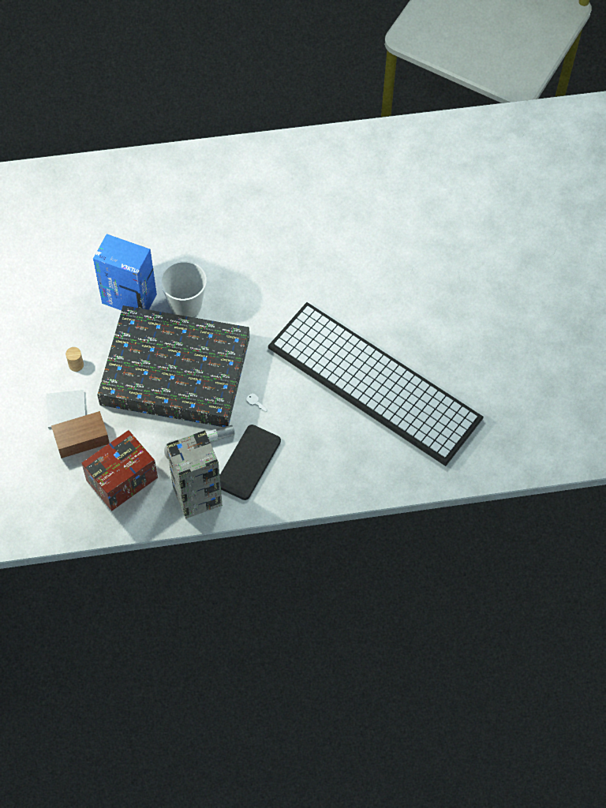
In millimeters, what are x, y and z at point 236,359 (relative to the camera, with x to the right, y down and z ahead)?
(-131, -88, 2999)

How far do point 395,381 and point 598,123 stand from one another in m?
0.802

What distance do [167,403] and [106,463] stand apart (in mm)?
184

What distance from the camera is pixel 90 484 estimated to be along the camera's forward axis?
2913 millimetres

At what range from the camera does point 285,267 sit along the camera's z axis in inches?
124.12

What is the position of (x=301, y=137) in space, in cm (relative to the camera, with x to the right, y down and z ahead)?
(-0.4, -57.9, 330.6)

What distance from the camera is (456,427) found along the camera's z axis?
2968mm

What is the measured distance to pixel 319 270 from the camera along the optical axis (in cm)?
315.0

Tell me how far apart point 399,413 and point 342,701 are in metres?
0.992

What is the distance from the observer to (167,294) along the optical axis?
3008mm

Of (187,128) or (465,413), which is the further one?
(187,128)

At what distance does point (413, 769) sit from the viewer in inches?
141.77

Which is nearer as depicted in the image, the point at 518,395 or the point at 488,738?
the point at 518,395

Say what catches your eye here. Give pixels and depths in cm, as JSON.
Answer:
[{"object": "block", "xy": [80, 434], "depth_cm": 292.4}, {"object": "cup", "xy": [184, 287], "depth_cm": 310.6}]

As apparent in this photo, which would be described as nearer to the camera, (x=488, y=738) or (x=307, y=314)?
(x=307, y=314)

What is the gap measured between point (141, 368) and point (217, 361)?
149 mm

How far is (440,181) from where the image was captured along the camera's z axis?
3258 mm

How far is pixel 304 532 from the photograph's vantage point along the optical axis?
3878 millimetres
